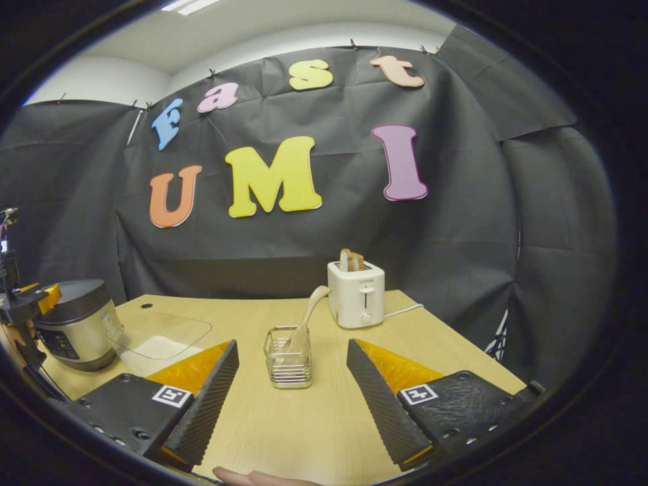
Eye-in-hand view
distance from the white toaster at (x=356, y=295) to the surface at (x=284, y=429): 0.374 m
straight-line distance the surface at (x=176, y=348) to the surface at (x=267, y=202): 0.617 m
farther one between the surface at (x=335, y=175) and the white toaster at (x=356, y=295): the surface at (x=335, y=175)
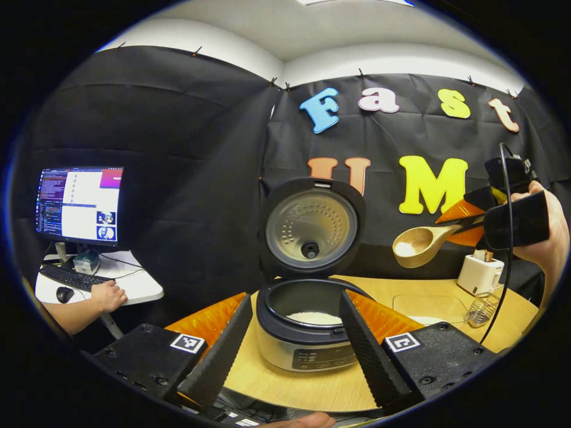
distance from the surface at (x=234, y=98) to the surface at (x=365, y=336): 1.171 m
straight-line distance the surface at (x=401, y=270) to the surface at (x=354, y=287): 0.529 m
farther one between the surface at (x=317, y=350) and the surface at (x=365, y=336): the surface at (x=317, y=350)
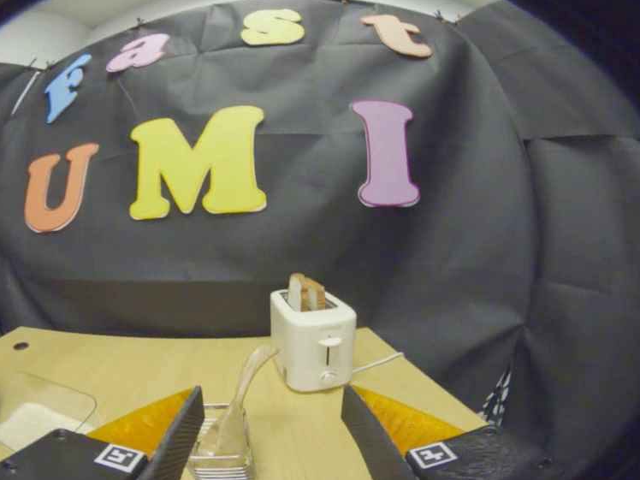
distance from the surface at (x=490, y=225) to the white toaster at (x=313, y=351): 0.589 m
straight-line distance the surface at (x=129, y=365) to the surface at (x=301, y=77): 0.917 m
farther one between the surface at (x=399, y=143) and the surface at (x=129, y=365): the surface at (x=399, y=143)
